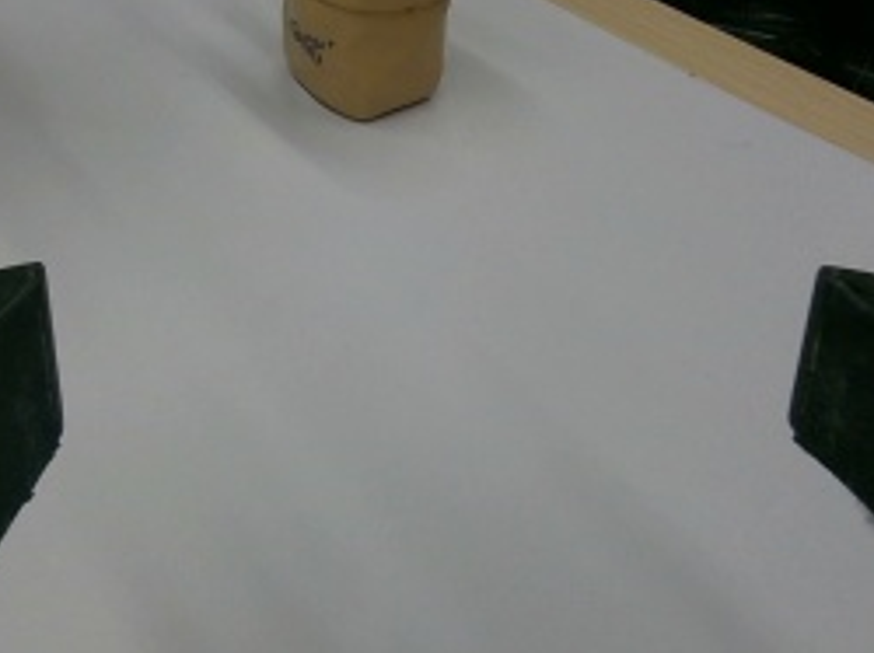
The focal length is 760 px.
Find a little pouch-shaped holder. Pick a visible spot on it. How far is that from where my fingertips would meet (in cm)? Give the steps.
Where the fingertips would meet: at (418, 287), depth ≈ 11.2 cm
Little pouch-shaped holder: at (361, 15), depth ≈ 32.8 cm
Ahead = object depth − fingertip depth = 32.8 − 11.2 = 21.6 cm
Right of the fingertips ≈ -0.7 cm
Down from the fingertips ≈ -10.5 cm
Straight-line distance = √(ahead² + right² + down²) = √(21.6² + (-0.7)² + (-10.5)²) = 24.0 cm
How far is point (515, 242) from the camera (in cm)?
30.8
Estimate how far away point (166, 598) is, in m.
0.200
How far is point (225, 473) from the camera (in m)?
0.228
